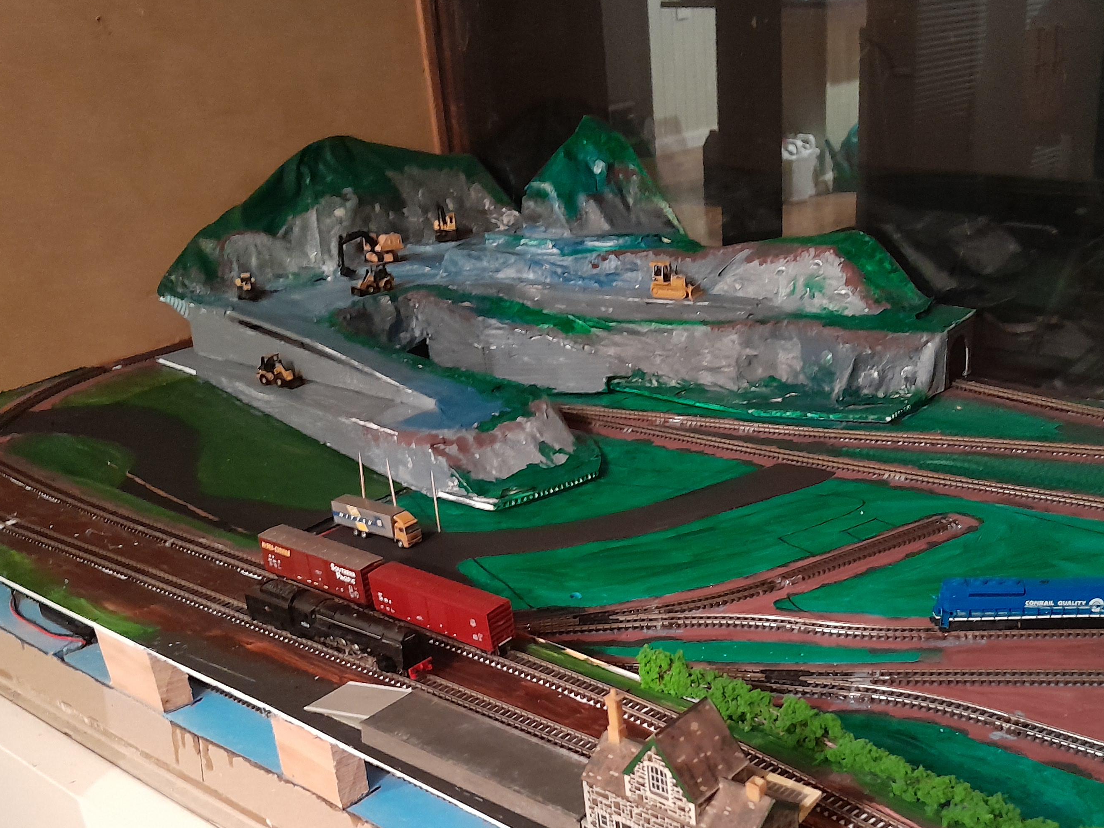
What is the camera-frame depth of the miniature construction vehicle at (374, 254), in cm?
145.9
